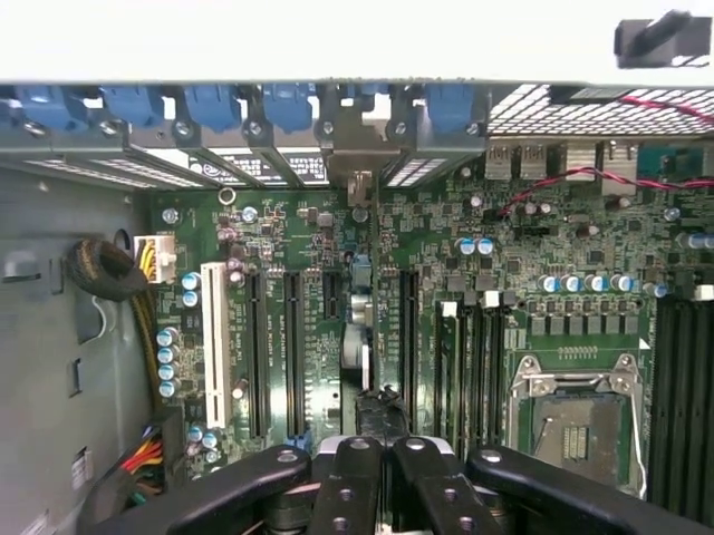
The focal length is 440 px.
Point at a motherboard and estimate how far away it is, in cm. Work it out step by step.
Location: (507, 312)
Endpoints: (157, 305), (655, 325)
Span in the image = √((655 - 157)² + (325 - 305)²) = 498 px
Physical span ≈ 27.3 cm
Depth = focal length · physical span / span in the image = 440 · 27.3 / 498 = 24.1 cm
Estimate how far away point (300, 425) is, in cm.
24.1
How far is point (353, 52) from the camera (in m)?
0.082
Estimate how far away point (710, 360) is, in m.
0.243
